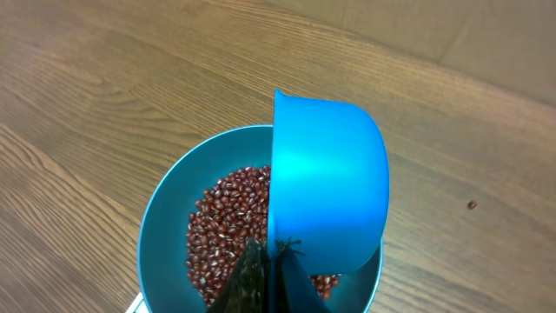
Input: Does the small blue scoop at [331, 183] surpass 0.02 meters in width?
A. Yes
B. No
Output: A
